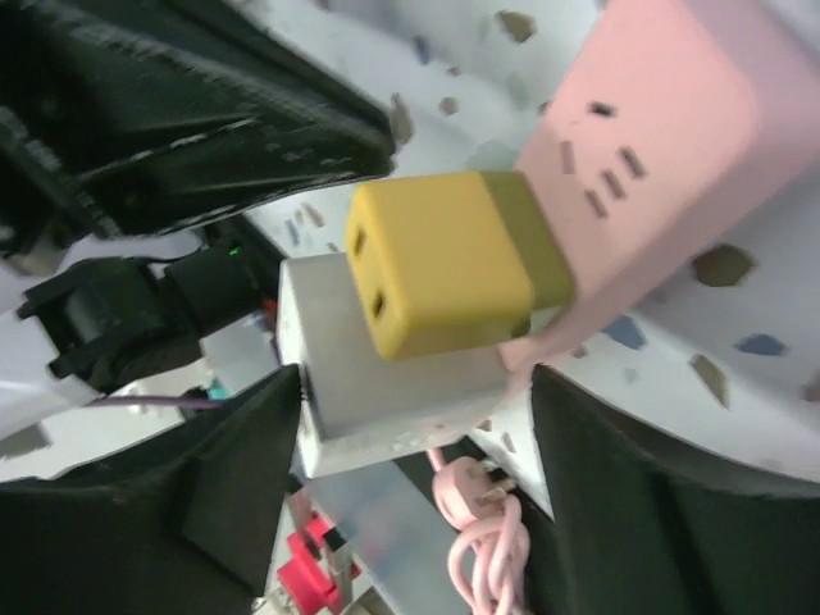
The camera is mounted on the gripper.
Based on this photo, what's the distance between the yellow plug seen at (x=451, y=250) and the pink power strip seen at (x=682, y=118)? 5.1 centimeters
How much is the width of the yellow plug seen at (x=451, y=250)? 4.9 centimeters
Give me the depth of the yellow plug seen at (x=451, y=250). 11.4 centimeters
